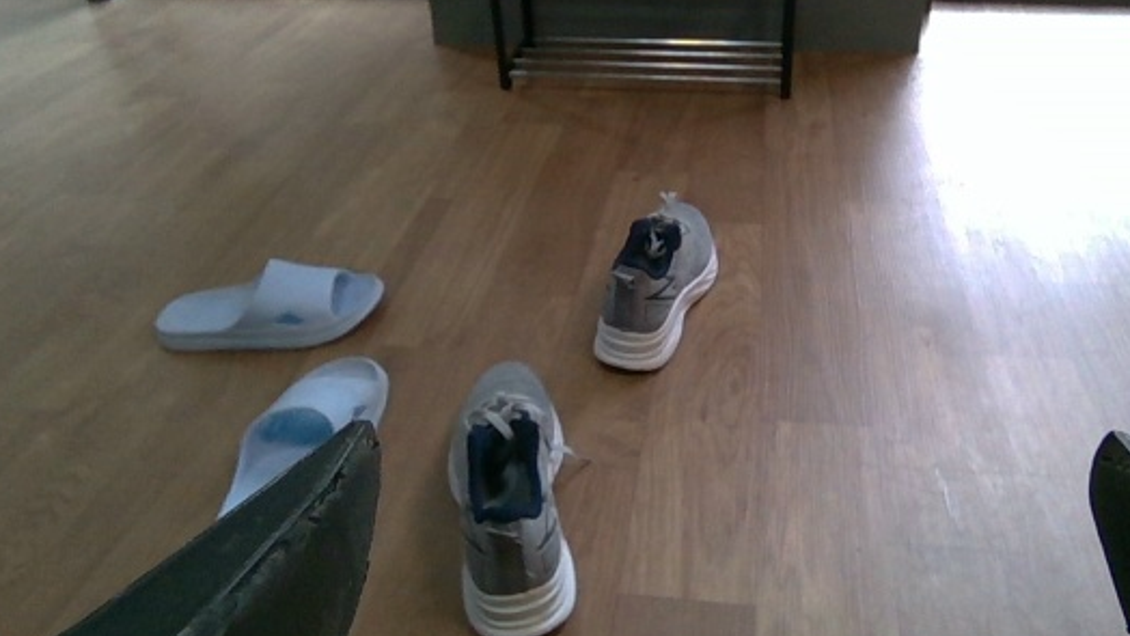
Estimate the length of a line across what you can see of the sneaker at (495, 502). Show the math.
Real size: about 6.9 cm
Edge pixels: (460, 506), (552, 498)
Size in pixels = sqrt((552 - 460)^2 + (506 - 498)^2) = 92 px
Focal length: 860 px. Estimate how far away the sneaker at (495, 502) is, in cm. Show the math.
Depth = focal length * real size / size in pixels = 860 * 6.9 / 92 = 64.5 cm
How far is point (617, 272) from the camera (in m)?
0.891
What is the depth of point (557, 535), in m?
0.646
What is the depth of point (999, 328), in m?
0.933
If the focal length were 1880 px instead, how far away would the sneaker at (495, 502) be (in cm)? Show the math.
Depth = focal length * real size / size in pixels = 1880 * 6.9 / 92 = 141.0 cm
